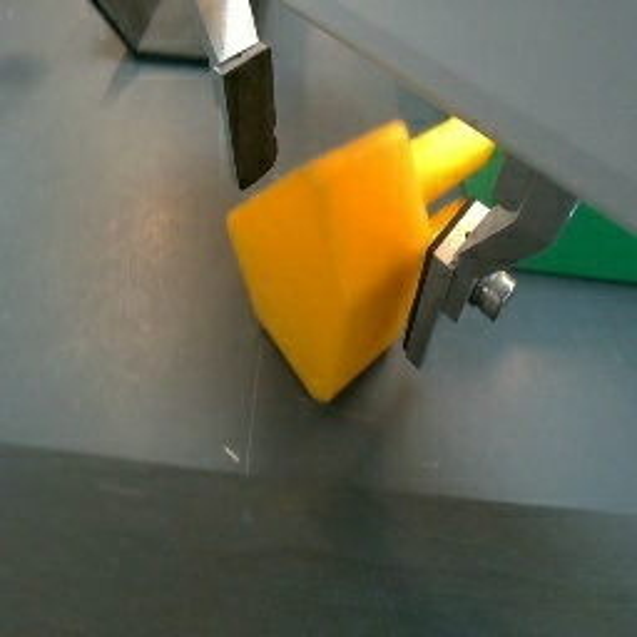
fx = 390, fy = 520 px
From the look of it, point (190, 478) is 12.1cm from the camera.
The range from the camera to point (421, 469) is 14.0cm.
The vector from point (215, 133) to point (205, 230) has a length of 6.1cm.
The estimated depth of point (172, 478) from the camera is 11.9cm.
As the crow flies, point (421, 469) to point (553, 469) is 5.0cm.
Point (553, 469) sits 14.2cm from the camera.
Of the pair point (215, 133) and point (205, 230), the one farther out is point (215, 133).
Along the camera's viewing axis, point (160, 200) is 19.6cm out.
